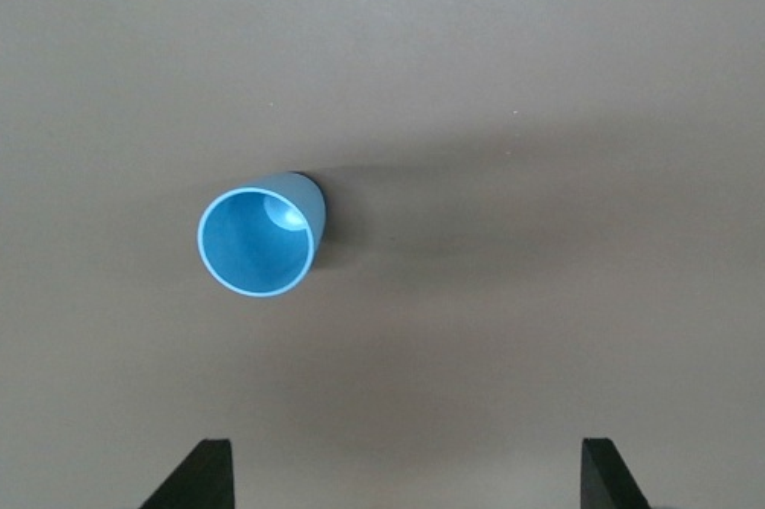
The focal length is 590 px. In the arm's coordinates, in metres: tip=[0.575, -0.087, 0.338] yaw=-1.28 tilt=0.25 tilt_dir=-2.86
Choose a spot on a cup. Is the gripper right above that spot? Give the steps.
Cup: pixel (264, 238)
Spot straight below the gripper: (433, 165)
Offset right in the image ≈ -0.138 m
Offset up in the image ≈ -0.050 m
Image right, in the arm's axes = (cos(yaw), sin(yaw)) = (cos(-1.28), sin(-1.28)) = (0.287, -0.958)
Image up, in the arm's axes = (-sin(yaw), cos(yaw)) = (0.958, 0.287)
Move = offset right * image right + offset up * image up = -0.138 * (0.287, -0.958) + (-0.050) * (0.958, 0.287) = (-0.088, 0.118) m
Goal = tip + move = (0.575, -0.087) + (-0.088, 0.118) = (0.487, 0.031) m
Distance to move = sqrt((-0.088)^2 + 0.118^2) = 0.147 m
Lined up (within 0.02 m)? 0.147 >= 0.02, so no
